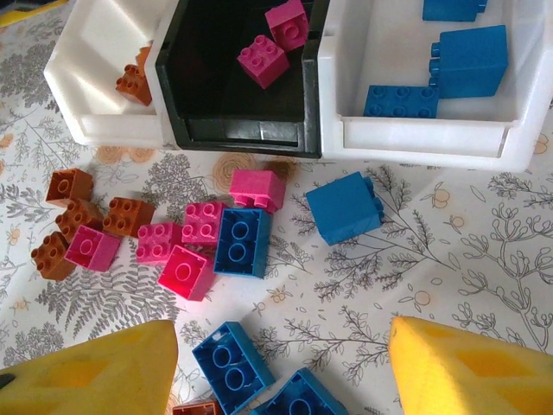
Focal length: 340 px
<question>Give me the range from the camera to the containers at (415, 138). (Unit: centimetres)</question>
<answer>20.3 centimetres.</answer>
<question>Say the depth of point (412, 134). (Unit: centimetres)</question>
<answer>20.3 centimetres.</answer>
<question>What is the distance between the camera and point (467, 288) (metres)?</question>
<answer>0.205 metres.</answer>
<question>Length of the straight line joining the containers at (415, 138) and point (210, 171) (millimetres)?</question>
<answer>170 millimetres.</answer>
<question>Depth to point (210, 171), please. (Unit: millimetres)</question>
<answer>295 millimetres.</answer>
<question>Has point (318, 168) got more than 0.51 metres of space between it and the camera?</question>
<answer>No.</answer>
